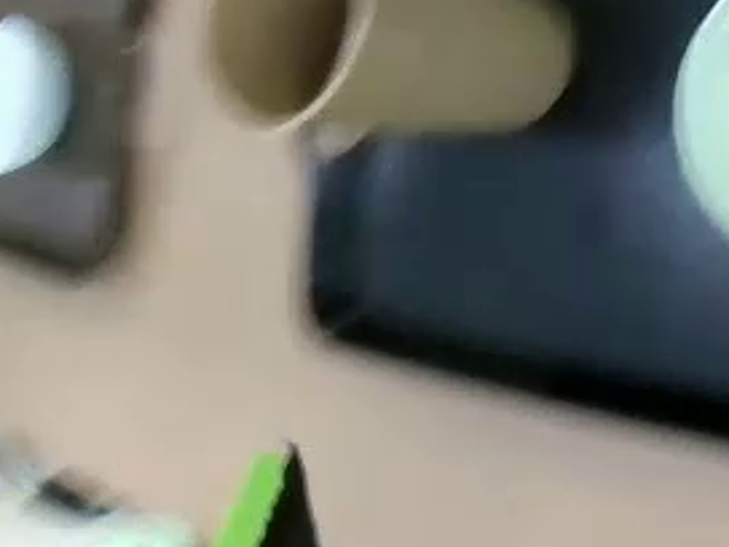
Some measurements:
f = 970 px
the spot at pixel (668, 416) depth ... 0.403 m
proximity winner the spot at pixel (561, 433) vs the spot at pixel (186, 312) ... The spot at pixel (561, 433)
the spot at pixel (392, 119) z-depth ... 0.364 m
the spot at pixel (105, 221) depth ... 0.674 m
the spot at pixel (381, 68) depth value ... 0.329 m
distance from the spot at pixel (381, 68) to the spot at pixel (186, 312) ... 0.349 m
